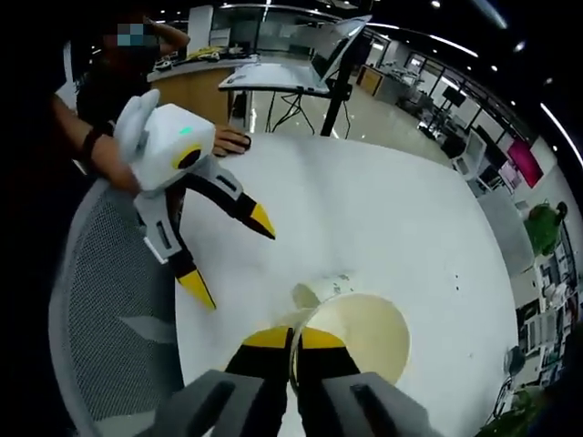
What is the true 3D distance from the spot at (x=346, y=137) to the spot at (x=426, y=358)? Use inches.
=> around 87.6 inches
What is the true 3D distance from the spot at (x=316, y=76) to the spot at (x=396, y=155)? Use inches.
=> around 15.0 inches
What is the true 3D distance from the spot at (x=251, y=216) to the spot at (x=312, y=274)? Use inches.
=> around 5.6 inches
